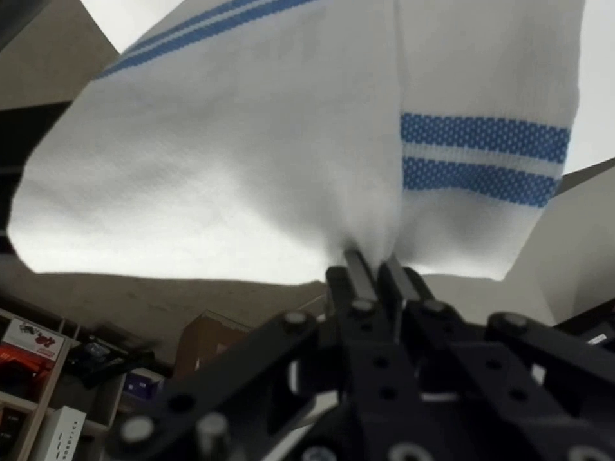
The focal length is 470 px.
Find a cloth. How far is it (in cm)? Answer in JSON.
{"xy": [301, 129], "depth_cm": 16.5}
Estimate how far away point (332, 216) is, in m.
0.162
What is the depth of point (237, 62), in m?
0.182
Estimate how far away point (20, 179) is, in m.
0.192
